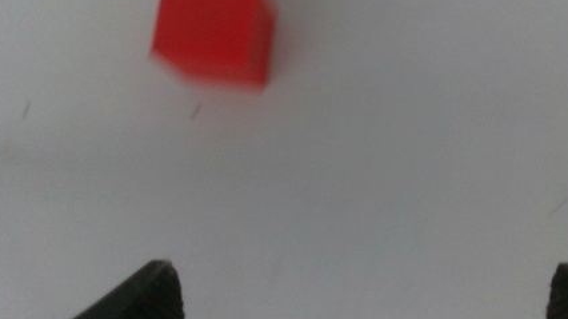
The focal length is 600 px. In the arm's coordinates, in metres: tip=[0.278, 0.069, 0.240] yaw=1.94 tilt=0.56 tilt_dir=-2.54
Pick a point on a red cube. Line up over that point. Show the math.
Red cube: pixel (215, 15)
Spot straight below the gripper: (401, 273)
Offset right in the image ≈ -0.086 m
Offset up in the image ≈ 0.123 m
Image right, in the arm's axes = (cos(yaw), sin(yaw)) = (cos(1.94), sin(1.94)) = (-0.361, 0.933)
Image up, in the arm's axes = (-sin(yaw), cos(yaw)) = (-0.933, -0.361)
Move = offset right * image right + offset up * image up = -0.086 * (-0.361, 0.933) + 0.123 * (-0.933, -0.361) = (-0.084, -0.125) m
New position = tip + move = (0.278, 0.069) + (-0.084, -0.125) = (0.194, -0.056) m
Distance to move = sqrt((-0.084)^2 + (-0.125)^2) = 0.151 m
Lined up already (within 0.02 m)? 0.151 >= 0.02, so no
